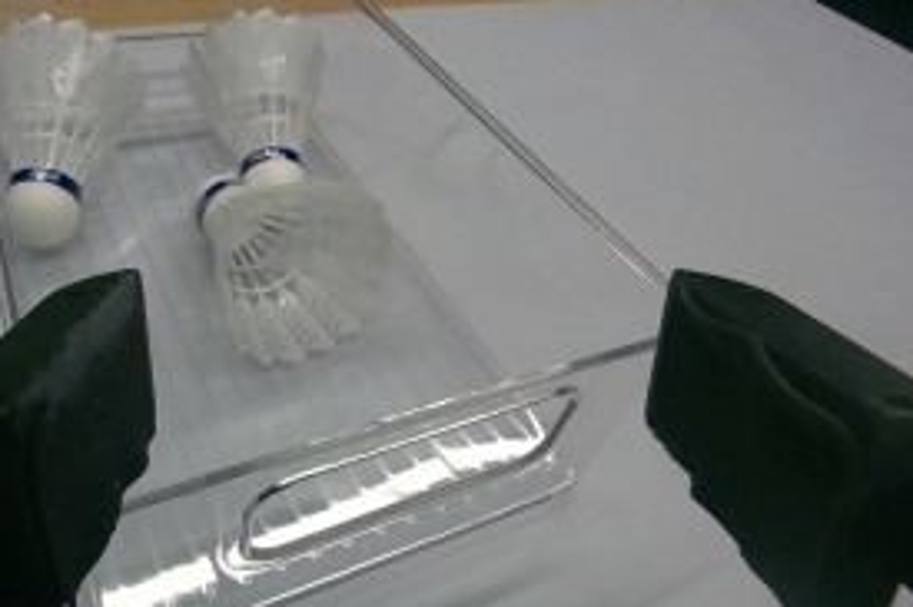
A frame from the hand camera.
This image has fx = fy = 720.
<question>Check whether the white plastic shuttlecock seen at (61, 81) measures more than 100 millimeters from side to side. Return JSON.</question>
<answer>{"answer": false}</answer>
